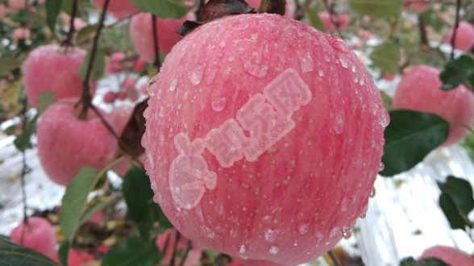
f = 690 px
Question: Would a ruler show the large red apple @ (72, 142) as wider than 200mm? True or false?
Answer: false

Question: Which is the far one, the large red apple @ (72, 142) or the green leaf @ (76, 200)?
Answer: Looks like the large red apple.

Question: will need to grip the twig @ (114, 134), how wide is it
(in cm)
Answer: 0.4cm

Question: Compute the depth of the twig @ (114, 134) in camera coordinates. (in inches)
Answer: 24.3in.

